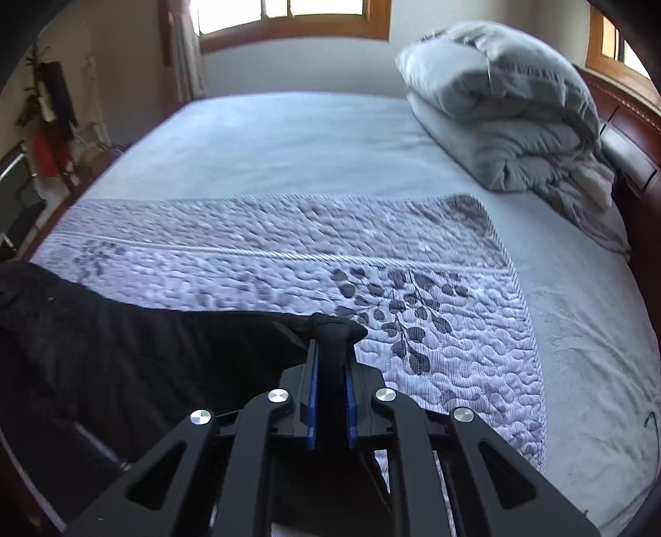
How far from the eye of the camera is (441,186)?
516 millimetres

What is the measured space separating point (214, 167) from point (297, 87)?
1.185 m

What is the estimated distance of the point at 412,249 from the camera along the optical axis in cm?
39.4

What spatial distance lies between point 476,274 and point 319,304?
24.9cm

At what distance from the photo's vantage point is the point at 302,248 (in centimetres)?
40.2

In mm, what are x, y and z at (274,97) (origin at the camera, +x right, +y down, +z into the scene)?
(-264, -868, 946)

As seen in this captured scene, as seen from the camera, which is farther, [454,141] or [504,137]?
[454,141]

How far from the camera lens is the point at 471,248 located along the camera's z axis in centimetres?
38.8

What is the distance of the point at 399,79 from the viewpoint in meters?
1.171

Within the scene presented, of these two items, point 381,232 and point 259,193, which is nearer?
point 381,232

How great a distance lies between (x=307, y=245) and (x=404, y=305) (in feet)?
0.592

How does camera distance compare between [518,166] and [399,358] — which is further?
[518,166]

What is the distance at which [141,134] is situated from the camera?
5.144 ft

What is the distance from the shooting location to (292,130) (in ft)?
2.320

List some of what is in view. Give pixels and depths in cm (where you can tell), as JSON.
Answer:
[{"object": "folded grey duvet", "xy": [508, 111], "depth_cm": 40.1}, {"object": "pants", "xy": [123, 355]}, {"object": "dark wooden headboard", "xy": [628, 136]}, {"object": "quilt", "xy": [288, 247], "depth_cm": 40.4}]

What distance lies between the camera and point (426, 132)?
0.718 metres

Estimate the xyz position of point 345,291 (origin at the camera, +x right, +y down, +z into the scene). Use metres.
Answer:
(0.021, 0.014, 0.349)

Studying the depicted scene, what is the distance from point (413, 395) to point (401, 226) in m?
0.287
